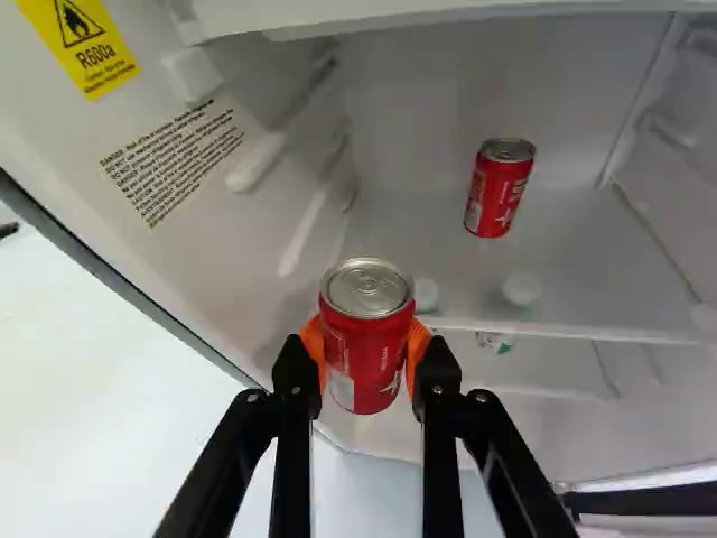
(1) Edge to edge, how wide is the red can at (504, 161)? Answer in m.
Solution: Maybe 0.055 meters.
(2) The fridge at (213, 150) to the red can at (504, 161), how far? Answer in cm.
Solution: About 26.5 centimeters, straight-line.
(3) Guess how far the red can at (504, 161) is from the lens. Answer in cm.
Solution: I'd estimate 27.5 centimeters.
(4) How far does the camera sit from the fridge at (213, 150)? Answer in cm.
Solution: I'd estimate 15.4 centimeters.
